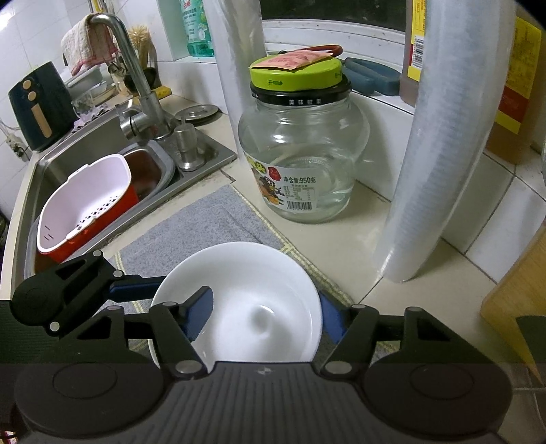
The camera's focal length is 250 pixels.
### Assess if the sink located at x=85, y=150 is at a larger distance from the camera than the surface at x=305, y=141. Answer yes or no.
yes

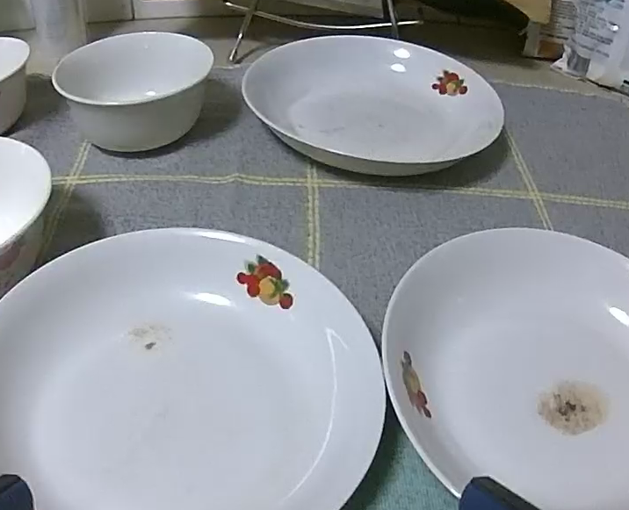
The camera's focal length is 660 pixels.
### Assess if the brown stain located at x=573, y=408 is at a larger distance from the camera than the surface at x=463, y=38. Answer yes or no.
no

